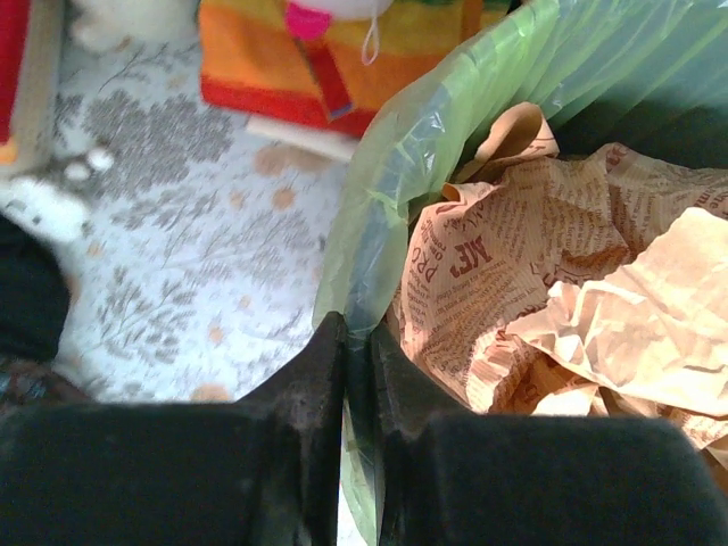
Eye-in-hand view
Between the spot at (99, 164) and the spot at (420, 110), the one more in the foreground is the spot at (420, 110).
From the lens, the spot at (387, 289) is about five inches away.
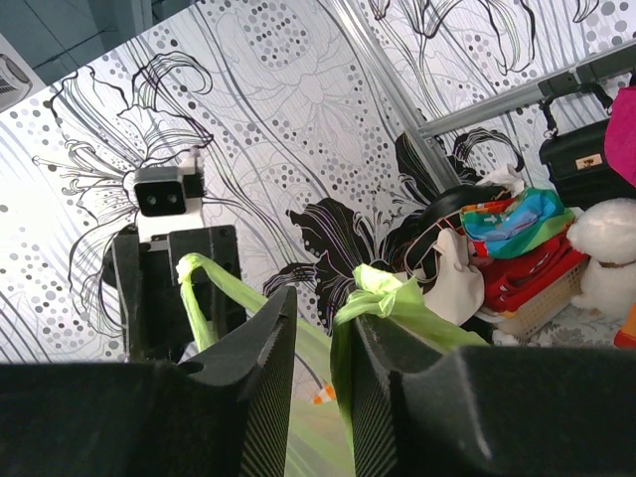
Between the spot at (582, 50) and the spot at (152, 454), the one more in the foreground is the spot at (152, 454).
From the lens, the spot at (380, 341) is about three inches away.
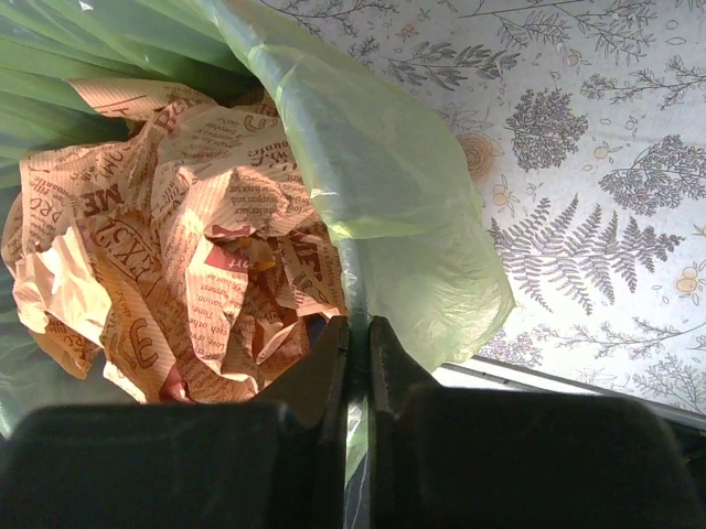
Between the spot at (616, 238) and the spot at (134, 357), the one more in the foreground is the spot at (134, 357).
From the lens, the spot at (154, 77) is about eight inches away.
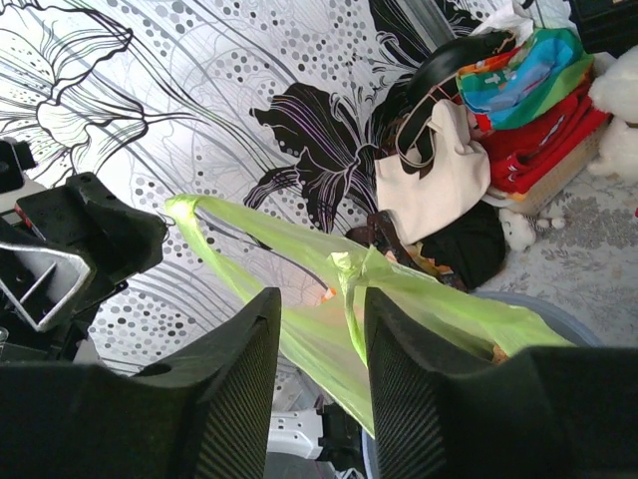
Between the spot at (410, 340) and the spot at (360, 197), the one more in the foreground is the spot at (410, 340).
From the lens, the spot at (69, 79) is about twenty-four inches away.
